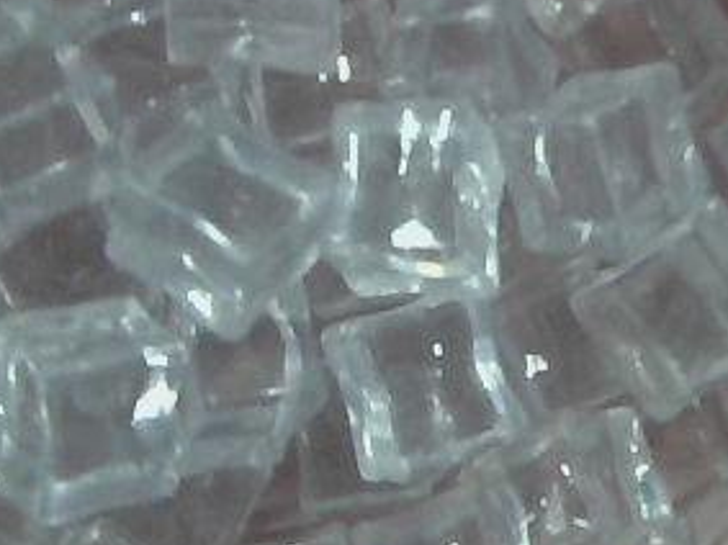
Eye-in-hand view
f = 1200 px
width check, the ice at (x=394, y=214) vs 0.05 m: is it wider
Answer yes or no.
No
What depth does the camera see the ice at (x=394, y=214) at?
~7.2 in
